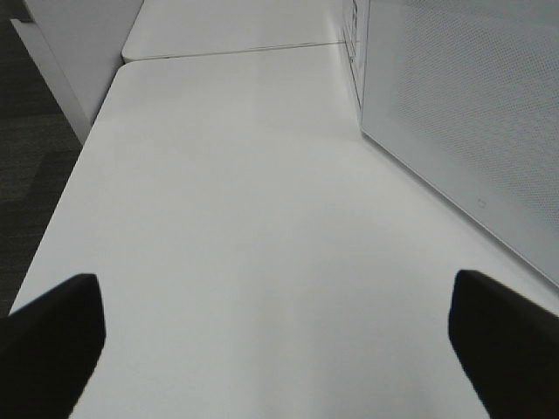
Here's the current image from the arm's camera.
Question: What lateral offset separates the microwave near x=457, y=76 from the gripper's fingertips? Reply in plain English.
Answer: 15.4 cm right.

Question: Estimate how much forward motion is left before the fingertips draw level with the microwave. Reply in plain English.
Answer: Roughly 27.0 cm ahead of the tips.

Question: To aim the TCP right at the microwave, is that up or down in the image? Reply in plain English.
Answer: Up, in the image.

